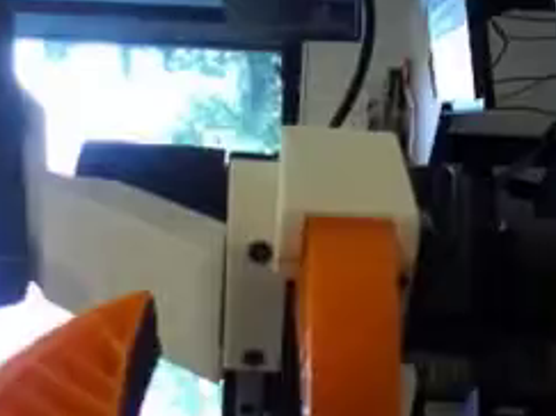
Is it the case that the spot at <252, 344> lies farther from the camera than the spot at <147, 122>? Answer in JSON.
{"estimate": false}
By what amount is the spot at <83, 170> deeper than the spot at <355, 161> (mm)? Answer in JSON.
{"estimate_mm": 117}
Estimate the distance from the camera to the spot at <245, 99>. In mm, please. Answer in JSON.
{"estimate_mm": 3100}
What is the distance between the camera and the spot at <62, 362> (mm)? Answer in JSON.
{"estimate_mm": 142}
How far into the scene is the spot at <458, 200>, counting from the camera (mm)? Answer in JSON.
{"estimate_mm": 379}
